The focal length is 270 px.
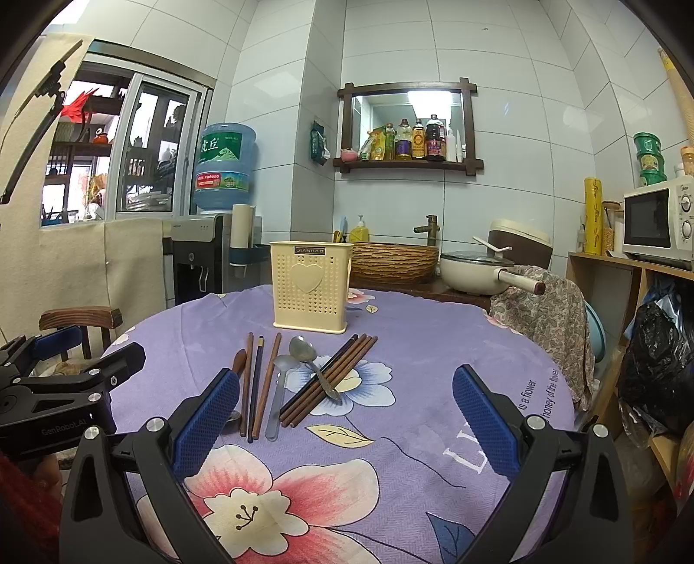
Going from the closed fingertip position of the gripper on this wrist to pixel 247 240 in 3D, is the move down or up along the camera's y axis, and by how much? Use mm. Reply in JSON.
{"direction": "up", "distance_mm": 233}

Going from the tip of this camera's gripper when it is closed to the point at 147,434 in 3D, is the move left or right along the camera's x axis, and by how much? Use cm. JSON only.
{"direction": "left", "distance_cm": 6.0}

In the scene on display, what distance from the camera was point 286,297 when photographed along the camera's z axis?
18.25 inches

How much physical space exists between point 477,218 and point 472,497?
1.268 meters

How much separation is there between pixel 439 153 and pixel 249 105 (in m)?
0.977

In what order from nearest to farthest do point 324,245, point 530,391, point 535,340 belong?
point 530,391, point 324,245, point 535,340

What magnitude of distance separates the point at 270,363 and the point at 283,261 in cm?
18.6

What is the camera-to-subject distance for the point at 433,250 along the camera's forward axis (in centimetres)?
96.4

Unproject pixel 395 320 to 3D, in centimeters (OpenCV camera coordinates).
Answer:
(9.9, 5.8, 53.6)

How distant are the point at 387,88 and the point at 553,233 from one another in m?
1.150

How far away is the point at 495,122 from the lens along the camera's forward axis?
3.302ft

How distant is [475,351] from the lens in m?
0.364

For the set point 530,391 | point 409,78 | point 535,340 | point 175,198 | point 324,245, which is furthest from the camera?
point 409,78

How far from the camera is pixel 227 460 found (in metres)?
0.164

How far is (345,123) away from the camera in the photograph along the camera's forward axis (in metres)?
1.277

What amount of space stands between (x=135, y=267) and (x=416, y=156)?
1.361 m

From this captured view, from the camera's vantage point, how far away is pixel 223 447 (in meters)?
0.177

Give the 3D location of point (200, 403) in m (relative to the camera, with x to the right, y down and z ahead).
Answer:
(-0.050, 0.038, 0.076)

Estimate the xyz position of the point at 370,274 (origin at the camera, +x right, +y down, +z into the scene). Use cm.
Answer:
(8.7, -6.5, 98.1)

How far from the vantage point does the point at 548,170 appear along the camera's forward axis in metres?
0.950

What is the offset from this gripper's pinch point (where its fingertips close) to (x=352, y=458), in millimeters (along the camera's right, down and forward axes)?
(3, 93, 51)

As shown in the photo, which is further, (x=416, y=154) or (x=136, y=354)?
(x=416, y=154)

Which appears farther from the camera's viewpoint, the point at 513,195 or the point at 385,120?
the point at 385,120

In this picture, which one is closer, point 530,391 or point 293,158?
point 530,391

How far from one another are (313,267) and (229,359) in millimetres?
202

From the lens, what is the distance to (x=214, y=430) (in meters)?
0.079

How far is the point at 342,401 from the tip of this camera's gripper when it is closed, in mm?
154
